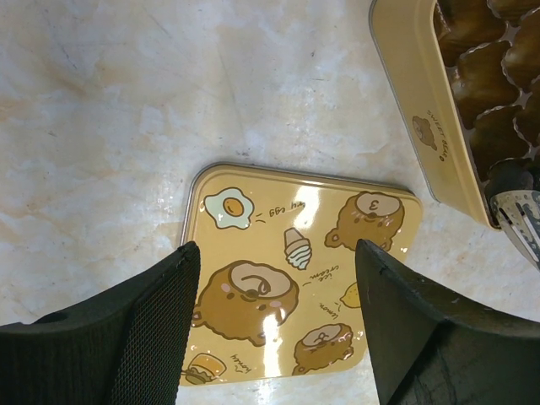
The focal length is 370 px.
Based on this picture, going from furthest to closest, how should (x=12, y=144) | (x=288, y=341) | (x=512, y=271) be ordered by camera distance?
(x=512, y=271)
(x=288, y=341)
(x=12, y=144)

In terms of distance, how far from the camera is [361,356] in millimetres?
339

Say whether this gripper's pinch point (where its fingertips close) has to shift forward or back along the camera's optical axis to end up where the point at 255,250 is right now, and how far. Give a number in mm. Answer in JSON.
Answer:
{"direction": "forward", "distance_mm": 111}

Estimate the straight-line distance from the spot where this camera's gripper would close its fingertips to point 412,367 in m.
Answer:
0.071

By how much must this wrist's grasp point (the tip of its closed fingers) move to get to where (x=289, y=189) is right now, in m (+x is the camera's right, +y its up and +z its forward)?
(0.010, 0.028, 0.100)

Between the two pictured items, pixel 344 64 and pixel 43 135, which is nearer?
pixel 43 135

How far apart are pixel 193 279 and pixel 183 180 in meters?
0.115

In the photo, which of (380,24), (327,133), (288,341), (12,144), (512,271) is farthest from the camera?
(512,271)

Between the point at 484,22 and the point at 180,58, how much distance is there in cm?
18.2

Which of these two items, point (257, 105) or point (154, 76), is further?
point (257, 105)

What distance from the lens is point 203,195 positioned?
9.18 inches

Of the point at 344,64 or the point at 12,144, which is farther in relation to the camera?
the point at 344,64

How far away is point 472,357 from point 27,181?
233 millimetres

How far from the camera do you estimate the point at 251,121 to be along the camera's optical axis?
0.236 metres

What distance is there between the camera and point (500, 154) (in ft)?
0.807

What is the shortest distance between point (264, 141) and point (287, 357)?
18.7 centimetres

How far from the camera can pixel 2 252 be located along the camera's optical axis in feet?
0.730

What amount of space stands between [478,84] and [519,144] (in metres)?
0.059

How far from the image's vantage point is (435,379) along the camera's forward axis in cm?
7.8

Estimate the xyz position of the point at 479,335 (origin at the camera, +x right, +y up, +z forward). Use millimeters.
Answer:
(36, -23, 62)

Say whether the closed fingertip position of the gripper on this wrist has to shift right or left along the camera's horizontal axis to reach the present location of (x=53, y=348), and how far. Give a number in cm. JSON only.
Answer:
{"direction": "left", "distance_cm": 3.2}

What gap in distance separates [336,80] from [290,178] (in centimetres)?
7.2

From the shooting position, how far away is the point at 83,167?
0.217 meters

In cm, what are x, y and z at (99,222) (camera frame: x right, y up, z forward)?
(-10.8, -1.3, 23.3)

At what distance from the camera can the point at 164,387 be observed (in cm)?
10.0

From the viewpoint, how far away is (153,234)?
0.807 ft

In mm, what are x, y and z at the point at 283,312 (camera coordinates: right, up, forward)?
(10, -88, 290)
